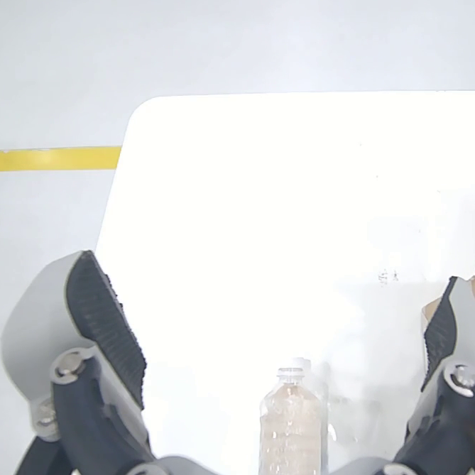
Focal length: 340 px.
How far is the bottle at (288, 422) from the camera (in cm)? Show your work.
True size ≈ 7.4 cm
Opposite edges: (260, 422), (326, 422)
Size in the image = 326 - 260 = 66 px
Distance = focal length × true size / size in the image = 340 × 7.4 / 66 = 38.1 cm
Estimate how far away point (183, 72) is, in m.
1.331
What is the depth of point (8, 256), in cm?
122.7
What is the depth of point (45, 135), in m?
1.351
